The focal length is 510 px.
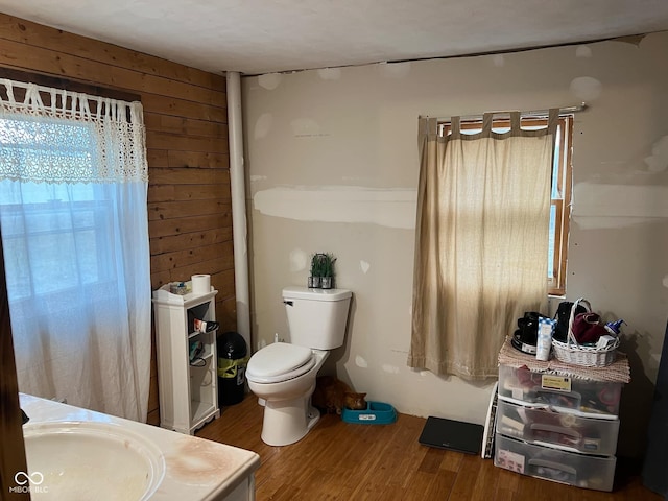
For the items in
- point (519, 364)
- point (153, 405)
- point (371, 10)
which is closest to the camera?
point (371, 10)

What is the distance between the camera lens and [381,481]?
2.61 metres

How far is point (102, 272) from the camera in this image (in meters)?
2.61

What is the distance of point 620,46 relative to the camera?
2.60m

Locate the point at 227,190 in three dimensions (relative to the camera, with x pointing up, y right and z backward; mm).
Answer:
(422, -752, -3553)

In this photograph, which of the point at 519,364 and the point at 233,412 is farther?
the point at 233,412

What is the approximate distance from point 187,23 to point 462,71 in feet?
5.08

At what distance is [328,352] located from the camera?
329 centimetres

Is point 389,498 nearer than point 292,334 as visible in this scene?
Yes

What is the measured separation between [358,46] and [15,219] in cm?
189

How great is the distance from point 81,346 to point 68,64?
1.37m

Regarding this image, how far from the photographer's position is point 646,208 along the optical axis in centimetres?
262

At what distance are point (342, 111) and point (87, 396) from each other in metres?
2.21

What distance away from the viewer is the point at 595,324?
2539 millimetres

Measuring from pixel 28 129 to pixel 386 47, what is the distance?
5.97 ft

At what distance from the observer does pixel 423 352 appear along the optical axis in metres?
3.19

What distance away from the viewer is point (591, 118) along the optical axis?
268cm

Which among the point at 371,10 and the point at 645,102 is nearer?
the point at 371,10

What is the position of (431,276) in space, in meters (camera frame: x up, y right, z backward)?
(-0.16, 0.60, -3.09)

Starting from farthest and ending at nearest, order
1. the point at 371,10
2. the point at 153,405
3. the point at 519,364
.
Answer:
the point at 153,405 → the point at 519,364 → the point at 371,10

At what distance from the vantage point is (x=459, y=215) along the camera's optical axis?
2.97 meters

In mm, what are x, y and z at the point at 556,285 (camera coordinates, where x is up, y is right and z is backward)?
(-202, 1285, -2914)

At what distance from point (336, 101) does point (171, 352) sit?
1864mm
